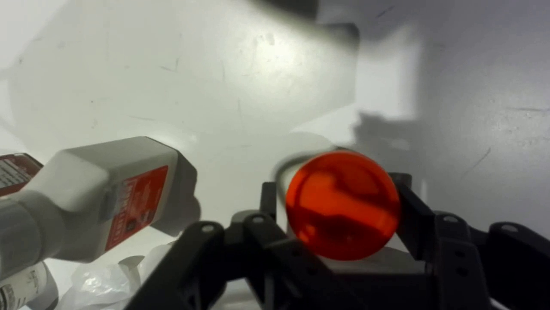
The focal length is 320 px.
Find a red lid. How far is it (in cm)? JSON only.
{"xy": [344, 207], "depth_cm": 14.4}
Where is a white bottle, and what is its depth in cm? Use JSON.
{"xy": [115, 189], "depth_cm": 15.8}
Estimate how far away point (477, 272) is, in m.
0.09
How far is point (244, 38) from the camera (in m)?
0.19
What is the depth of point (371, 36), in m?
0.17
